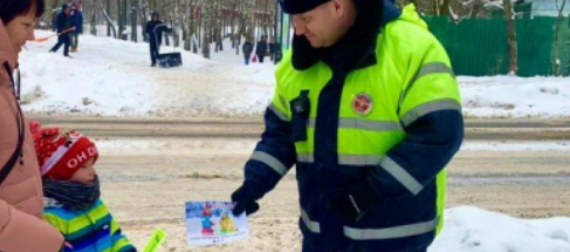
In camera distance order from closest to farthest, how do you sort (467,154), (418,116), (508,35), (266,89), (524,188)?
(418,116), (524,188), (467,154), (266,89), (508,35)

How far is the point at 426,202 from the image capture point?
2350 millimetres

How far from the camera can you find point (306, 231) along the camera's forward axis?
8.40ft

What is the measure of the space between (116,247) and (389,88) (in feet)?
4.28

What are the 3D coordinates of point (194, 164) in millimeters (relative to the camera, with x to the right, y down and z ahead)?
(-1097, 469, 8098)

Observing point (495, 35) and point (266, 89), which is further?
point (495, 35)

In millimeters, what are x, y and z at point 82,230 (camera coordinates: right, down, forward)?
(-782, 403, 2554)

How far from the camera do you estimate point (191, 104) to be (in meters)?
14.3

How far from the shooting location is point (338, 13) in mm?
2310

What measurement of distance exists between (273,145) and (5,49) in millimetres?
1072

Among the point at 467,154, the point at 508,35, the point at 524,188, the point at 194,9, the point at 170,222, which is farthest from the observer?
the point at 194,9

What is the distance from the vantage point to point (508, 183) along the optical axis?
764cm

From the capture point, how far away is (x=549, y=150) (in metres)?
9.71

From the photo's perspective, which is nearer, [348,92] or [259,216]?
[348,92]

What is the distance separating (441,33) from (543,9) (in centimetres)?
996

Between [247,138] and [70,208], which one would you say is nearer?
[70,208]

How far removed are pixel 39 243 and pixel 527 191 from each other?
628cm

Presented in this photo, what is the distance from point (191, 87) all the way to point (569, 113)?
8551 mm

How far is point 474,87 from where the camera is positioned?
16.5m

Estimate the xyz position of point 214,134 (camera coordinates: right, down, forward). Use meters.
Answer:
(-1.11, 0.13, 10.51)

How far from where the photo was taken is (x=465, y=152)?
30.6ft

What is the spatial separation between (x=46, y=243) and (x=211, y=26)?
4016cm

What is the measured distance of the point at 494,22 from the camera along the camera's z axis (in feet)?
67.7
